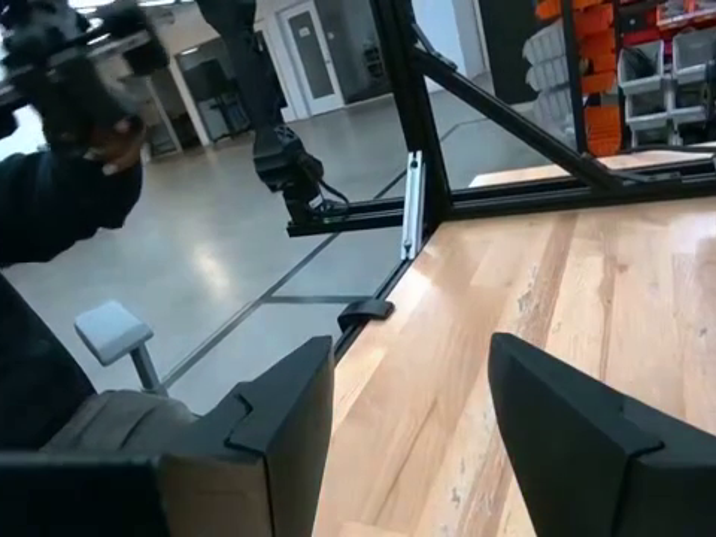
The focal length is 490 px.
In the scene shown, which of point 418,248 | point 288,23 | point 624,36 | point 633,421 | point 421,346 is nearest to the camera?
point 633,421

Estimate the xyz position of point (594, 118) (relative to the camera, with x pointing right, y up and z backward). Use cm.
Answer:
(117.7, 74.6, -238.4)

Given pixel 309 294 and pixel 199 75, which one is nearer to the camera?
pixel 309 294

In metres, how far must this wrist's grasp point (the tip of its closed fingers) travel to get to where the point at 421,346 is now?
0.341

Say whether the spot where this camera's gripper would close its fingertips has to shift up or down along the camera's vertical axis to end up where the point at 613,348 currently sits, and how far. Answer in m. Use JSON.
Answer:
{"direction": "down", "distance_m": 0.041}

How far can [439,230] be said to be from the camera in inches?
26.01

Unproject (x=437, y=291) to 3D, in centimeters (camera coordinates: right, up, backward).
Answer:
(8.6, -2.5, -52.0)

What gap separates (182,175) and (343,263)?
3.512 m

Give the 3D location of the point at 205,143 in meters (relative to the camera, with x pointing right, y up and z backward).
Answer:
(-1.750, 1.424, -5.545)

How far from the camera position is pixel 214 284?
295.4cm

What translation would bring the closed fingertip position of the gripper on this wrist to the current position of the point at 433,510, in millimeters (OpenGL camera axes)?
(34, -127, -181)

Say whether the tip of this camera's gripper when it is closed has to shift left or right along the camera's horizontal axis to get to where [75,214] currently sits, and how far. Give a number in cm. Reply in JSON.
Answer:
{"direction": "left", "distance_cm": 32.6}

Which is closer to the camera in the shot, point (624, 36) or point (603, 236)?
point (603, 236)

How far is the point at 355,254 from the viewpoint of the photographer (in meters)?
2.745

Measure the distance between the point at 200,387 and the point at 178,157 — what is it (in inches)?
177.18

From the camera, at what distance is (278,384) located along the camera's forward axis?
78 mm

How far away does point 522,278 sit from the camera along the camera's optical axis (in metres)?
0.492

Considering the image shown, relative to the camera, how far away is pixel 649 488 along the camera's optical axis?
0.178 feet

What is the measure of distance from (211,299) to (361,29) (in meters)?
3.674

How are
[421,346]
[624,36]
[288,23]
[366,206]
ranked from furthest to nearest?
[288,23]
[624,36]
[366,206]
[421,346]

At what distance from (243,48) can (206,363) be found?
1.744 metres

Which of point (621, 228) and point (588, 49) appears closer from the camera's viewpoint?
point (621, 228)

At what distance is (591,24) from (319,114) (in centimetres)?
366.7

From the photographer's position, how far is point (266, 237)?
346.3 cm

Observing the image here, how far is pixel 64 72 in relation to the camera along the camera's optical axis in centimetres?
39.8

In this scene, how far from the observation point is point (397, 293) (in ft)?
1.784

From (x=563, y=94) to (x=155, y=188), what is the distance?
173.83 inches
